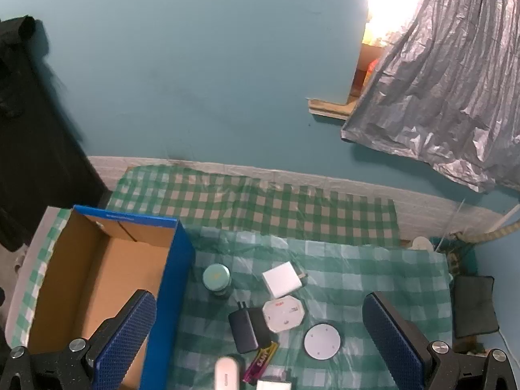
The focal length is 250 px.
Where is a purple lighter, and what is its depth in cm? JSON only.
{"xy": [261, 362], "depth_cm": 33.8}
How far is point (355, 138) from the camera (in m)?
0.61
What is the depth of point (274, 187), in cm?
91.0
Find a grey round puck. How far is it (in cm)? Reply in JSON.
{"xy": [322, 341], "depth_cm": 33.7}
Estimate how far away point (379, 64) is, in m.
0.43
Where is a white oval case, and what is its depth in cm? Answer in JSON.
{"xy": [226, 378], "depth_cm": 31.0}
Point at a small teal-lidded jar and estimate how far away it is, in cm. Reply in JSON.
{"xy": [217, 281], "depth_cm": 35.3}
